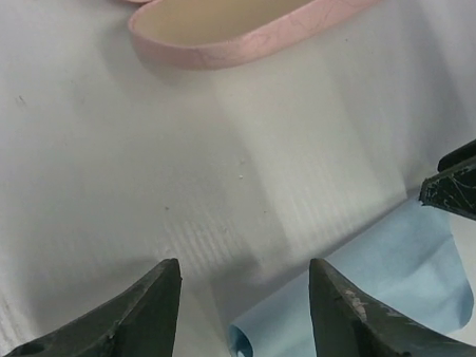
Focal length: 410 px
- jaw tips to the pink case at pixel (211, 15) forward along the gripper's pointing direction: 9 cm.
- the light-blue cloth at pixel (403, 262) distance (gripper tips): 10 cm.
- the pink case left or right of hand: Left.
